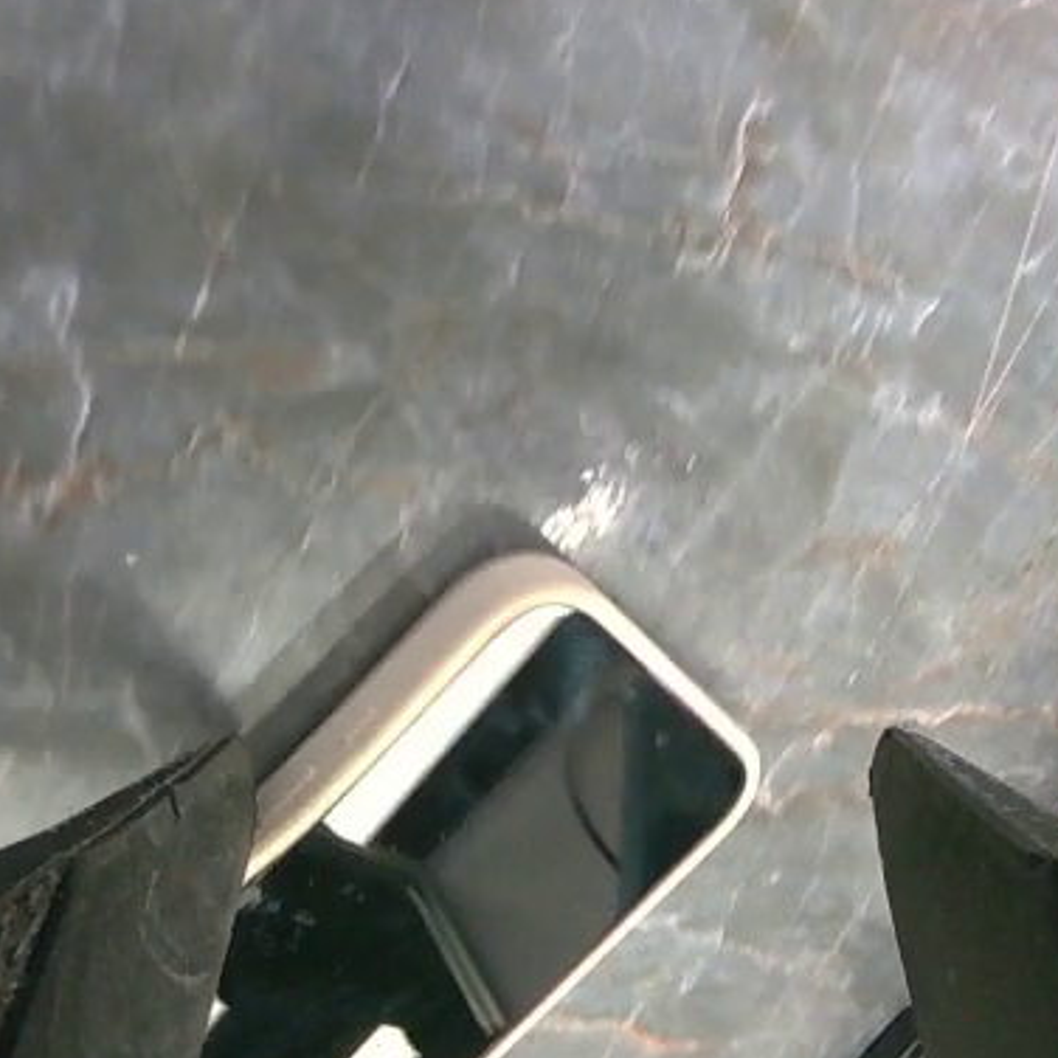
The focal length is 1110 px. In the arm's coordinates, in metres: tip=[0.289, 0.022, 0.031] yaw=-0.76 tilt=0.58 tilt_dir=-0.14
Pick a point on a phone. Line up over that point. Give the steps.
Phone: at (530, 772)
Going straight down, the gripper lands at: (511, 698)
Error right in the image ≈ 0.003 m
Error up in the image ≈ -0.015 m
Image right, in the arm's axes = (cos(yaw), sin(yaw)) = (cos(-0.76), sin(-0.76)) = (0.725, -0.689)
Image up, in the arm's axes = (-sin(yaw), cos(yaw)) = (0.689, 0.725)
Move = error right × image right + error up × image up = 0.003 × (0.725, -0.689) + (-0.015) × (0.689, 0.725) = (-0.008, -0.013) m
New position = tip + move = (0.289, 0.022) + (-0.008, -0.013) = (0.281, 0.009) m
Distance to move = √((-0.008)² + (-0.013)²) = 0.015 m
Lined up before moving (within 0.02 m)? 0.015 < 0.02, so yes
